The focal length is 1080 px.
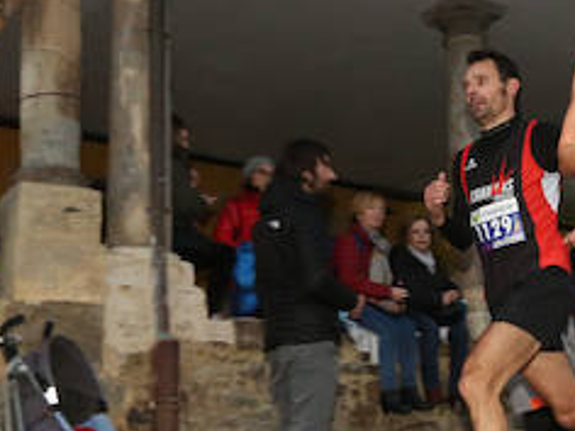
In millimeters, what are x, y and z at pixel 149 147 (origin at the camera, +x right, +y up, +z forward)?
(-899, 463, 7851)

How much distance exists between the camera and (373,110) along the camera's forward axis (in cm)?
1265

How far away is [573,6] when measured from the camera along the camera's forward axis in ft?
31.5

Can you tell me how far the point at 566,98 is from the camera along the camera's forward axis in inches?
488

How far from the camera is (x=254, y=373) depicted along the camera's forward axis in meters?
7.39

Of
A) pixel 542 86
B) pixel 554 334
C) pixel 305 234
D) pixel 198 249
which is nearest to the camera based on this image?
pixel 554 334

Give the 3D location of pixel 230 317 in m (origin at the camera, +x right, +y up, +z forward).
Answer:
(-0.36, -0.71, 7.67)

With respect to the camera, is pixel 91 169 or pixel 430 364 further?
pixel 91 169

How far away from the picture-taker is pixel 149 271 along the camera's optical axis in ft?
24.0

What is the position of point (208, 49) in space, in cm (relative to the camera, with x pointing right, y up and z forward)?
(-72, 162, 1110)

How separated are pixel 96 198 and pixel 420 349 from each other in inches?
94.9

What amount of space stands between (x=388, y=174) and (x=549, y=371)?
35.3 feet

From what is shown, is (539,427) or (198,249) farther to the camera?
(198,249)

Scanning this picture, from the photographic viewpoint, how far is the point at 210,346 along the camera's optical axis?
731 cm

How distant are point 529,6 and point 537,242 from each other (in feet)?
18.8

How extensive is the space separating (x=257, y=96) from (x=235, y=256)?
4457mm

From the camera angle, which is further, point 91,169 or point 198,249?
point 91,169

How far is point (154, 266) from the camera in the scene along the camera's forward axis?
735 centimetres

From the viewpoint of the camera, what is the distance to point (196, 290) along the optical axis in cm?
743

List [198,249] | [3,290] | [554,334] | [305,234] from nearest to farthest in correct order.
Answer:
[554,334], [305,234], [3,290], [198,249]

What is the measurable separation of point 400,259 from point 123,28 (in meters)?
2.54

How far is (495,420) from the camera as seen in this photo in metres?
4.35

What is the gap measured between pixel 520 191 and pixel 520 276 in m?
0.36
